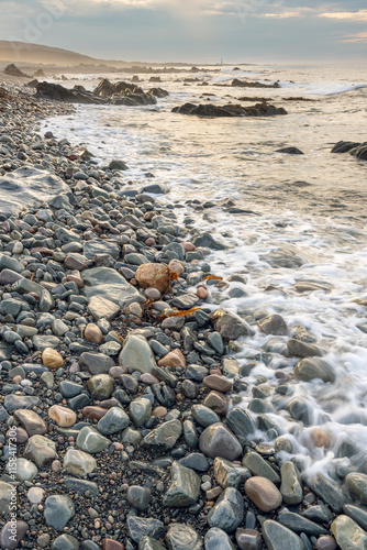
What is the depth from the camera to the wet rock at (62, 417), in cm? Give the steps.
Edge pixels: (48, 415), (76, 415)
Physical span across the view ≈ 15.3 cm
Span in pixels = 76 − 48 = 28 px
Focal length ≈ 380 px
Distance from the camera = focal length × physical span / span in pixels = 380 × 15.3 / 28 = 207.6 cm
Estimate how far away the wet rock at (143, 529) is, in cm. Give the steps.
Edge pixels: (127, 529), (164, 529)
Physical span across the view ≈ 15.7 cm
Span in pixels = 164 − 127 = 37 px
Distance from the camera = focal length × physical span / span in pixels = 380 × 15.7 / 37 = 161.2 cm
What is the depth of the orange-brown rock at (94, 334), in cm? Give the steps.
Edge pixels: (93, 322), (93, 343)
Physical span across the view ≈ 14.6 cm
Span in pixels = 343 − 322 = 21 px
Distance from the camera = focal length × physical span / span in pixels = 380 × 14.6 / 21 = 264.2 cm
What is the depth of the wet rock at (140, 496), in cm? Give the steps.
Edge pixels: (139, 485), (139, 510)
Physical span across the view ≈ 11.3 cm
Span in pixels = 510 − 485 = 25 px
Distance from the camera = focal length × physical span / span in pixels = 380 × 11.3 / 25 = 171.8 cm
